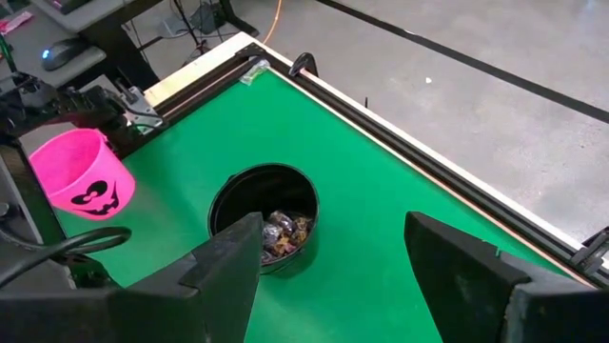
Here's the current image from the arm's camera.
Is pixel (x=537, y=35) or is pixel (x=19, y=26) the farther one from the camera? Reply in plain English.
The farther one is pixel (x=537, y=35).

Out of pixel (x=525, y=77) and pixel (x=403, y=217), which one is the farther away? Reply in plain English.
That would be pixel (x=525, y=77).

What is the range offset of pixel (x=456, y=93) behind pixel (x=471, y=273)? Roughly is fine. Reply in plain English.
About 1.7 meters.

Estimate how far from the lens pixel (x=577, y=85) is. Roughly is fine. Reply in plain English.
1.6 meters from the camera.

